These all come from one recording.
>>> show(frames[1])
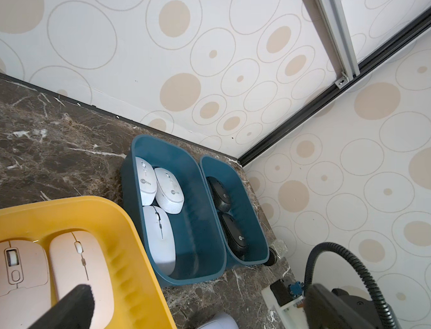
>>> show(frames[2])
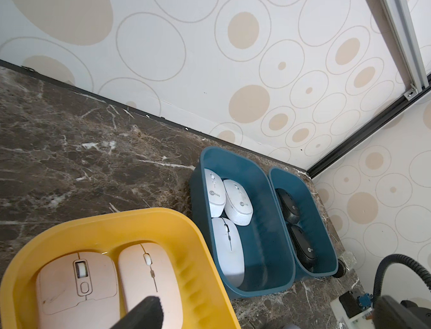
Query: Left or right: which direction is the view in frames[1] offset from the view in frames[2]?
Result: right
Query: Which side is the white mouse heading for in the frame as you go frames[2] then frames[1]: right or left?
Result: left
